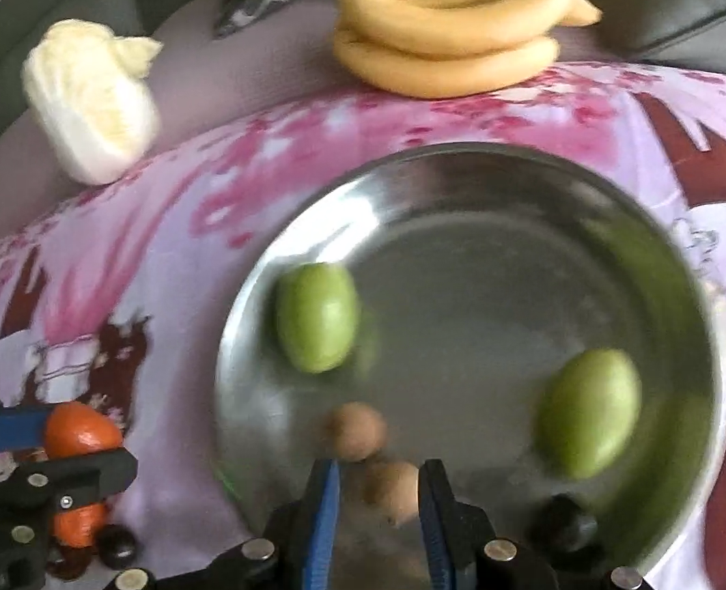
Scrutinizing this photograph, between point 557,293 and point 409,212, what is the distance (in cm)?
9.3

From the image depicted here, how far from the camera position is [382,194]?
0.232m

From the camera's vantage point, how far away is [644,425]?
0.502 ft

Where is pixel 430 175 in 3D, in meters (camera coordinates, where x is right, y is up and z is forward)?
(0.037, 0.068, 0.227)

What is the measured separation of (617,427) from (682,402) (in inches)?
1.75

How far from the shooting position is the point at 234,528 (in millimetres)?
184

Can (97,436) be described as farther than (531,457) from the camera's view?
No

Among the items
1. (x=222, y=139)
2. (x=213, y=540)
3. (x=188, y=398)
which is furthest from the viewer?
(x=222, y=139)

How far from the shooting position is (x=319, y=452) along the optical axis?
0.192 meters

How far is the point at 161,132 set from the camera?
399 mm

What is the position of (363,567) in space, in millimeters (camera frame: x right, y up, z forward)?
(-1, -117, 154)

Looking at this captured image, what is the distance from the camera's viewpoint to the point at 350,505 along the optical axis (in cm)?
17.6

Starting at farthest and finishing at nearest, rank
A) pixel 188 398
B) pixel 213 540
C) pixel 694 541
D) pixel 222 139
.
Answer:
1. pixel 222 139
2. pixel 188 398
3. pixel 213 540
4. pixel 694 541

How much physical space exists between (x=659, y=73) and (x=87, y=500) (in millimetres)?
454

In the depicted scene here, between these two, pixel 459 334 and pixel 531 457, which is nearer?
pixel 531 457

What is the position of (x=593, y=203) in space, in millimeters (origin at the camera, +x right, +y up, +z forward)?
(118, 51, 190)

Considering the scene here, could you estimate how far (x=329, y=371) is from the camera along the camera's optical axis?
21.1 centimetres

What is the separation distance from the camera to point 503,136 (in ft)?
0.825

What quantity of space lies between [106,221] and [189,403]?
0.225 meters

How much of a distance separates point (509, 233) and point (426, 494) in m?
0.162

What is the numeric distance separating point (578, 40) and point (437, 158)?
0.244 metres

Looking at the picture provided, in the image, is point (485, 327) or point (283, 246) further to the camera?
point (283, 246)

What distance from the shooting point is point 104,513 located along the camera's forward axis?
209 mm
